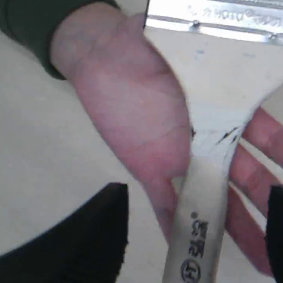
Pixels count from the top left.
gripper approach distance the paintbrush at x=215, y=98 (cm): 4
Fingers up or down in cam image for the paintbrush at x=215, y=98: up
